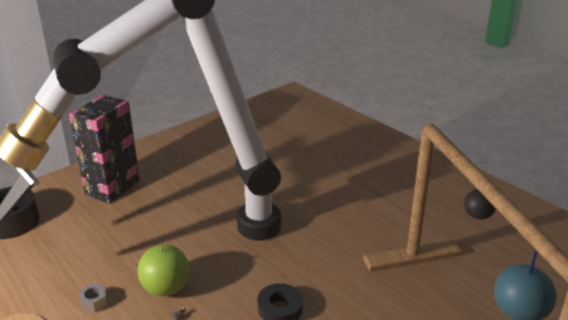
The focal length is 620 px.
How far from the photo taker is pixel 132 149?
118.9cm

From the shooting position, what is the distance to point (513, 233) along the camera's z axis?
1106mm

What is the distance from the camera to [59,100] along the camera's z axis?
33.04 inches

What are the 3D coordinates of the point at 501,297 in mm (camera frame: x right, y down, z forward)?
(249, 158, 739)

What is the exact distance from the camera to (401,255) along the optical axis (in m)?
1.037

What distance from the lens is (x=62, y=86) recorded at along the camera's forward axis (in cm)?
82.4

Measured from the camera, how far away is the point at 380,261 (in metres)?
1.023

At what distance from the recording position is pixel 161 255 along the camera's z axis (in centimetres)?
93.7

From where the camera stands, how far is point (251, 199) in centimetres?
105.6

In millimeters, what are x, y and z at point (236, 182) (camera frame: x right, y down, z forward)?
(-98, 44, 1236)

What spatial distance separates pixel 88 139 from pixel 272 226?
0.370 meters

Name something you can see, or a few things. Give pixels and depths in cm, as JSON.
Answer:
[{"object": "box", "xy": [105, 148], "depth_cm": 111.3}, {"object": "nut", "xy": [90, 301], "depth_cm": 92.5}]
